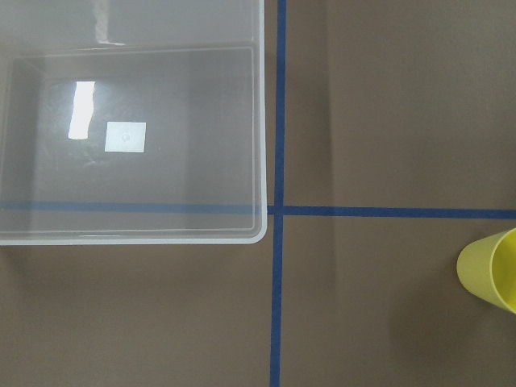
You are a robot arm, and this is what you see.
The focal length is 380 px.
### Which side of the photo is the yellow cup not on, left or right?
Left

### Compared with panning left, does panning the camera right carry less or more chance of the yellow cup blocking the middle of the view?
More

